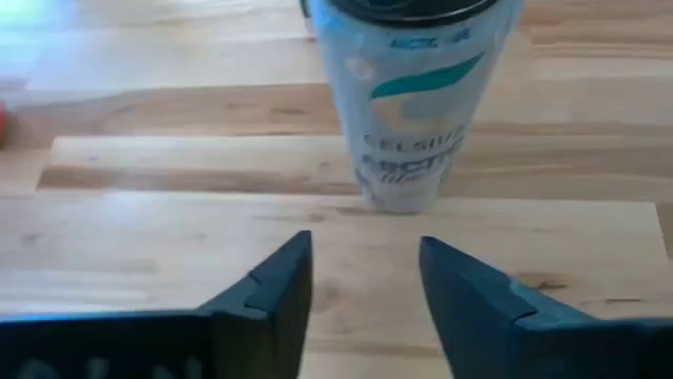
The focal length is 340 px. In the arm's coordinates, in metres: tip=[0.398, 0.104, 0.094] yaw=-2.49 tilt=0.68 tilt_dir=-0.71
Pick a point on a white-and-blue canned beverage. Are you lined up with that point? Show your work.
White-and-blue canned beverage: pixel (412, 51)
Spot straight below the gripper: (388, 269)
Offset right in the picture ≈ 0.012 m
Offset up in the picture ≈ 0.037 m
Picture right, in the arm's axes = (cos(yaw), sin(yaw)) = (cos(-2.49), sin(-2.49)) = (-0.795, -0.606)
Picture up, in the arm's axes = (-sin(yaw), cos(yaw)) = (0.606, -0.795)
Move = offset right * picture right + offset up * picture up = 0.012 * (-0.795, -0.606) + 0.037 * (0.606, -0.795) = (0.013, -0.037) m
Target = tip + move = (0.398, 0.104) + (0.013, -0.037) = (0.411, 0.067) m
Distance to move = sqrt(0.013^2 + (-0.037)^2) = 0.039 m
Lined up (within 0.02 m)? 0.039 >= 0.02, so no
